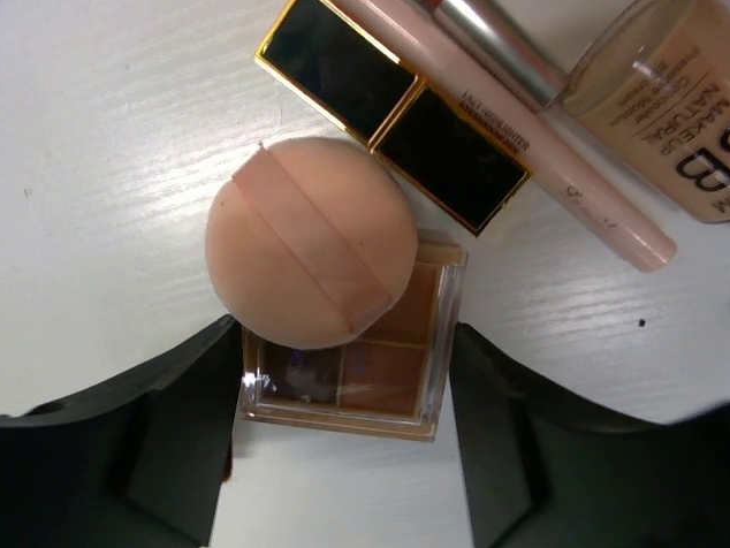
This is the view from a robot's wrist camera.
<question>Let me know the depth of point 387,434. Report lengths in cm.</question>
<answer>14.5 centimetres</answer>
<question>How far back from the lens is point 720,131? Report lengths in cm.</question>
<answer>10.0 centimetres</answer>
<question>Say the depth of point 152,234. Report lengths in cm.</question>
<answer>14.5 centimetres</answer>
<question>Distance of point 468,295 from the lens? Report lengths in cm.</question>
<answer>14.6 centimetres</answer>
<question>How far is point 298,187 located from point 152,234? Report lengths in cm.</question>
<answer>6.5 centimetres</answer>
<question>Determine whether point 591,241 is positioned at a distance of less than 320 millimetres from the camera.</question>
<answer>Yes</answer>
